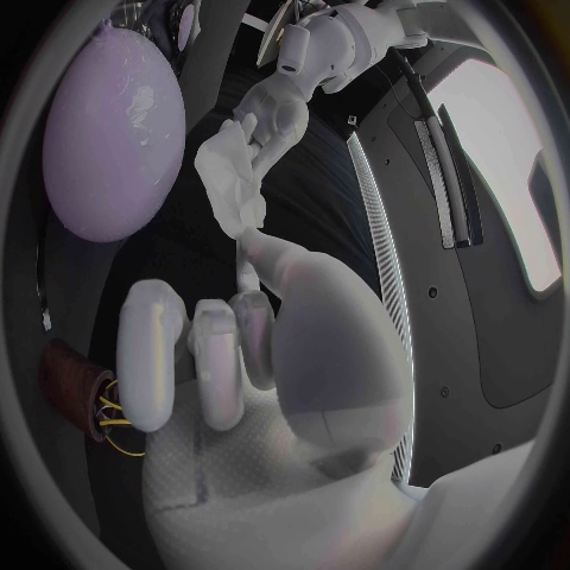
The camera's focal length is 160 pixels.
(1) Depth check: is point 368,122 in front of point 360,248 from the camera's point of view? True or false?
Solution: False.
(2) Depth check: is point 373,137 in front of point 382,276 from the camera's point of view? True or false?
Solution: False.
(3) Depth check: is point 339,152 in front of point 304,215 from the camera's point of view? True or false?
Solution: False.
